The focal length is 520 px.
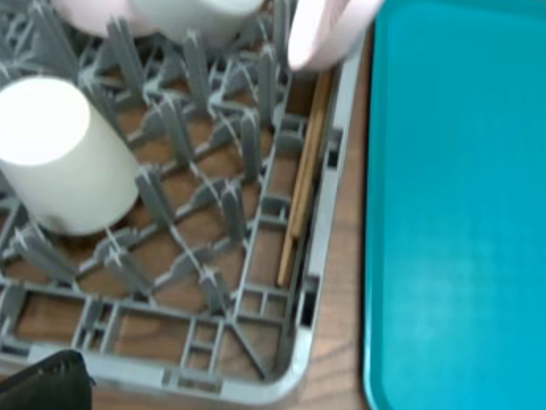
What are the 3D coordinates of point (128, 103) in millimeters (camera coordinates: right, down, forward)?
(-114, -82, 432)

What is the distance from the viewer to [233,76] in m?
0.42

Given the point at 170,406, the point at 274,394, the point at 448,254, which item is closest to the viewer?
the point at 274,394

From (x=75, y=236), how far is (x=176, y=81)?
0.496 feet

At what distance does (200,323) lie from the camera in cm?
36.2

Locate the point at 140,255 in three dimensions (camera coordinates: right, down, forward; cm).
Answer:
(-9.5, 3.7, 38.9)

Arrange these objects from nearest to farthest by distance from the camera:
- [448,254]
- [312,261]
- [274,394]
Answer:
[274,394], [312,261], [448,254]

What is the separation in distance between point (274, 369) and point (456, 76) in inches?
11.91

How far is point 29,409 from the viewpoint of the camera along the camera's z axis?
3.24 inches

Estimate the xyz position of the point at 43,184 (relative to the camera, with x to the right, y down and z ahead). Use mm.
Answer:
(-127, -12, 306)

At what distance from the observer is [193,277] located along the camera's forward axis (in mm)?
382

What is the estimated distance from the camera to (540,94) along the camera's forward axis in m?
0.45

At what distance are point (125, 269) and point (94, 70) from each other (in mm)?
202

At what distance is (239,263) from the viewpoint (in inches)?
15.14

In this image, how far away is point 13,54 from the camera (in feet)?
1.42

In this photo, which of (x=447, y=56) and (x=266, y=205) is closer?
(x=266, y=205)

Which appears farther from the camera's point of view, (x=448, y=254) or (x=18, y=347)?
(x=448, y=254)

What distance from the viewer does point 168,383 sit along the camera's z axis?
266 mm

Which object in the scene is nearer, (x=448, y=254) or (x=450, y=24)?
(x=448, y=254)

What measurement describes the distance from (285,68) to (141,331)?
9.33 inches

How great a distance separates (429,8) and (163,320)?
0.37 m

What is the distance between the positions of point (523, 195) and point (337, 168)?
19.9 centimetres

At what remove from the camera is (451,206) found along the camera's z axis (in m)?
0.40
